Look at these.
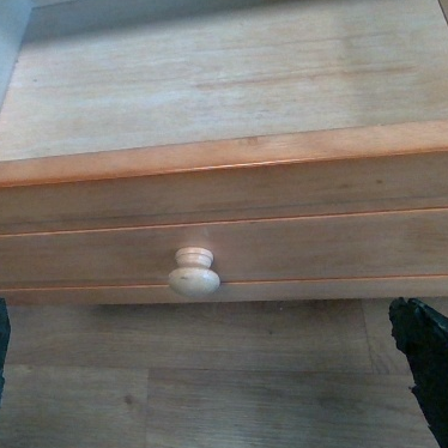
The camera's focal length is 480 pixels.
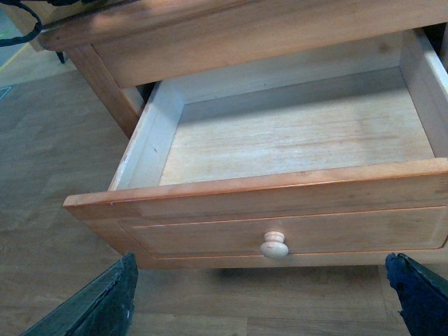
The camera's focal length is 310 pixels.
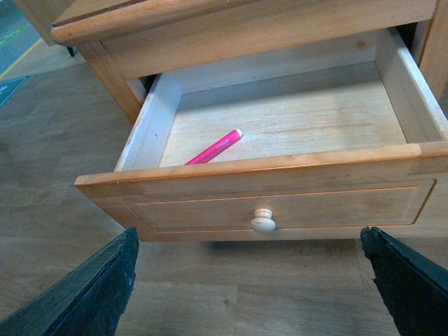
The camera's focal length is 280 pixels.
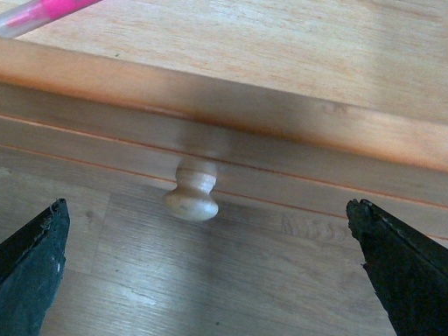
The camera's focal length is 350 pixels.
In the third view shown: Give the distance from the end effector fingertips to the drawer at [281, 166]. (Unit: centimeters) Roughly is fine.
My estimate: 13 cm.
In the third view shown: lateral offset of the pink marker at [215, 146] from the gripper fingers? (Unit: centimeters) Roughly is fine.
About 2 cm left, I think.
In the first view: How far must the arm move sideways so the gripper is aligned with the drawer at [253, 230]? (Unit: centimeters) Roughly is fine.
3 cm right, roughly.
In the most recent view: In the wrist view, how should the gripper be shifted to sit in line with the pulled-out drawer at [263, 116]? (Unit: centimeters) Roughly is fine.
Roughly 1 cm right and 3 cm up.
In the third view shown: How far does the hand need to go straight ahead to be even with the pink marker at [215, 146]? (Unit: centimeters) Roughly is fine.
Approximately 29 cm.
